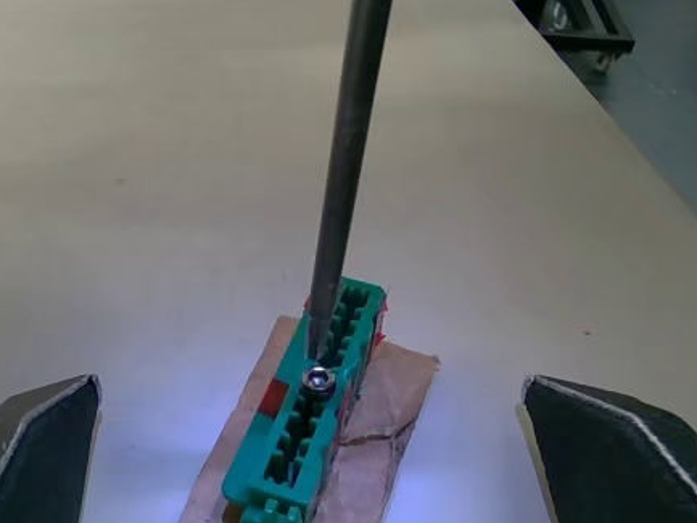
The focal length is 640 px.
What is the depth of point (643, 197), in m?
0.14
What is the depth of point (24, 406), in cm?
8.7
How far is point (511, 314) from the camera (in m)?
0.12
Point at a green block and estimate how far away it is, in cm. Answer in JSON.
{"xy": [276, 475], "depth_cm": 8.6}
